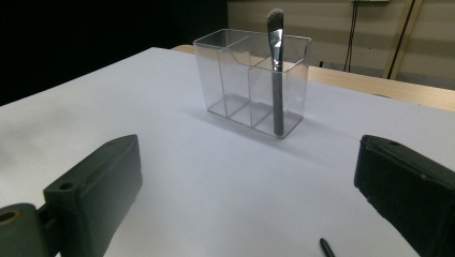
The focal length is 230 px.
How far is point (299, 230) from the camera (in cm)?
18.2
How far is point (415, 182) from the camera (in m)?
0.06
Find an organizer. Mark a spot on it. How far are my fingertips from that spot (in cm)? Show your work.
Where the fingertips would meet: pixel (245, 141), depth ~ 11.2 cm
Organizer: pixel (252, 80), depth ~ 24.9 cm
Ahead = object depth - fingertip depth = 24.9 - 11.2 = 13.7 cm
Right of the fingertips ~ 1.9 cm
Down from the fingertips ~ -5.7 cm
Total distance = sqrt(ahead**2 + right**2 + down**2) = sqrt(13.7**2 + 1.9**2 + (-5.7)**2) = 15.0 cm
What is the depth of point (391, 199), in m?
0.07
